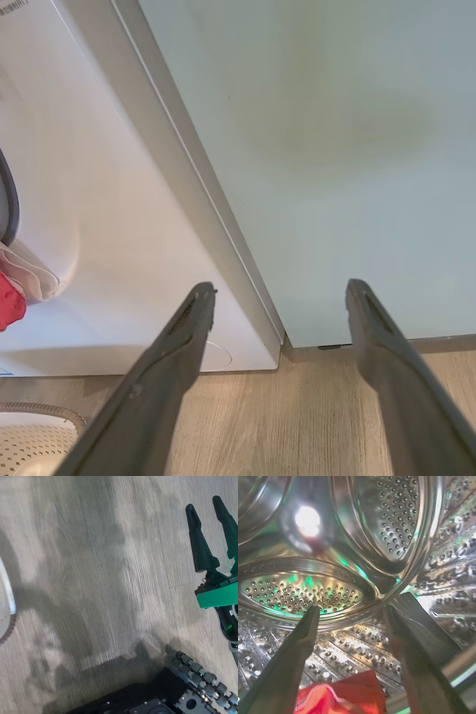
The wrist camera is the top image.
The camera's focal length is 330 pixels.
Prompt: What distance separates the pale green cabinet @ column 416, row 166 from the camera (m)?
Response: Roughly 0.210 meters from the viewpoint.

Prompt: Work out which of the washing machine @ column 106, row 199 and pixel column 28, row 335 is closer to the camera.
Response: The nearer one is the washing machine @ column 106, row 199.

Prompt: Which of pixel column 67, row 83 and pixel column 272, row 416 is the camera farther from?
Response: It's pixel column 272, row 416.

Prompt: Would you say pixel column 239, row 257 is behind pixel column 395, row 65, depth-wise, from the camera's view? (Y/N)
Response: Y

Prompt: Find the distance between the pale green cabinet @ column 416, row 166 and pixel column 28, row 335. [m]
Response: 0.544 meters

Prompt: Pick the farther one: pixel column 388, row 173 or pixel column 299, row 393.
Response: Pixel column 299, row 393 lies farther out.

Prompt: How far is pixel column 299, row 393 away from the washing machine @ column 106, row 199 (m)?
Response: About 0.374 meters.

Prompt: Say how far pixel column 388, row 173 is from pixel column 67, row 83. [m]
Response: Roughly 0.218 meters.

